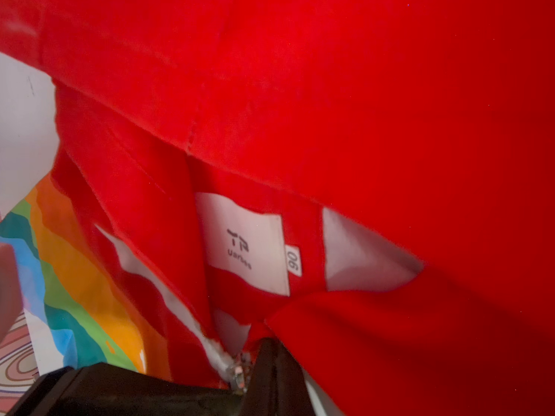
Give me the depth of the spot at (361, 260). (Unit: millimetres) 77 millimetres
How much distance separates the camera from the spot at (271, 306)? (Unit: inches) 4.0 inches
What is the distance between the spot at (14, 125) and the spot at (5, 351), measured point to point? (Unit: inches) 18.9 inches
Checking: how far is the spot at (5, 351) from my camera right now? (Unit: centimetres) 51.2 centimetres
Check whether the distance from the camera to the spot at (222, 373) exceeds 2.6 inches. Yes
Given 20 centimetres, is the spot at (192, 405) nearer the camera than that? Yes
